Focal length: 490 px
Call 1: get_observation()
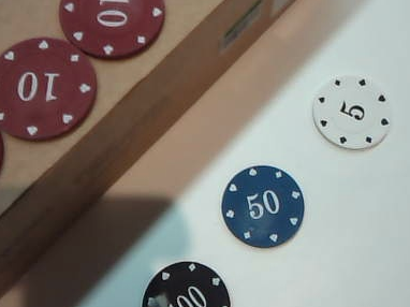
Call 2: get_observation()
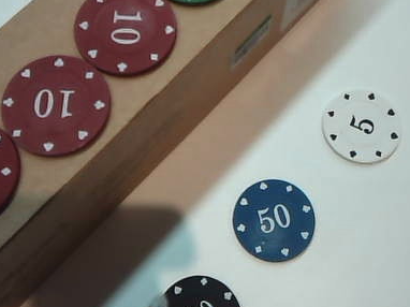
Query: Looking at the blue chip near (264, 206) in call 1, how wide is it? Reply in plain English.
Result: roughly 1.5 inches
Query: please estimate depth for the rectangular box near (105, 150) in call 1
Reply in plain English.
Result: 7.6 inches from the camera.
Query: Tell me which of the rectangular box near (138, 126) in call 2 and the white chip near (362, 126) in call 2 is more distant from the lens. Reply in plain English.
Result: Probably the white chip.
